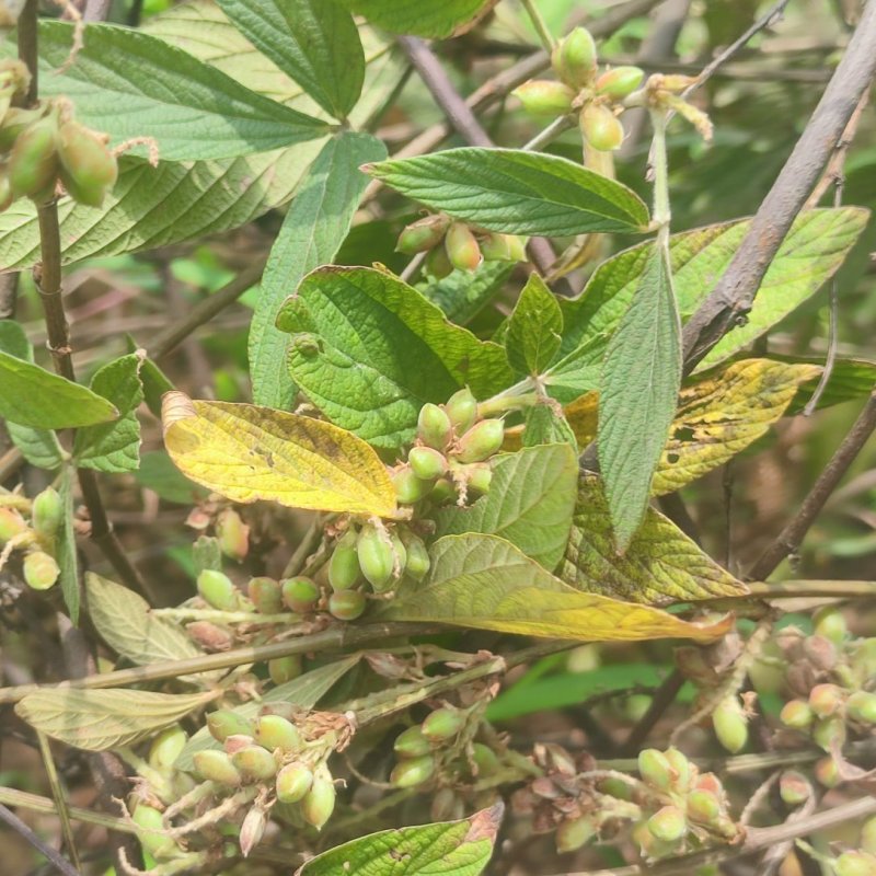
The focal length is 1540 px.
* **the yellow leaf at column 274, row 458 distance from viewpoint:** 27 cm.
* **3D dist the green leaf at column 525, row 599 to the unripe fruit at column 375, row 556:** 3 cm.
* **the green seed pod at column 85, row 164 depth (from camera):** 24 cm.
